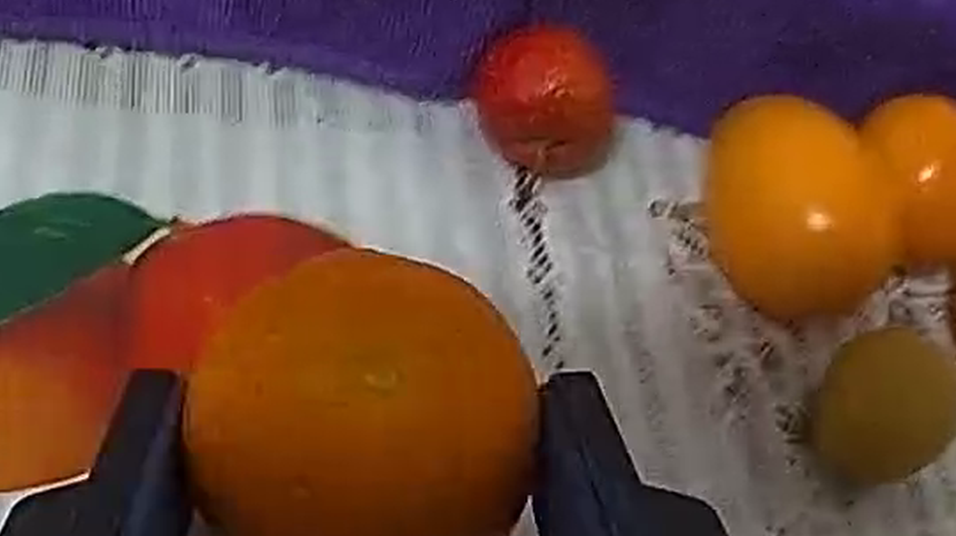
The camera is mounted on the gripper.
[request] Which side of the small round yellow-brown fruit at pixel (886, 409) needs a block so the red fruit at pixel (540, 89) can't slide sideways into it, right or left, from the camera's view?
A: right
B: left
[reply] B: left
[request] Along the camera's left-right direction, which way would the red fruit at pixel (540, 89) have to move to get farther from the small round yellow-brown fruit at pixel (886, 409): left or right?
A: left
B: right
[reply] A: left
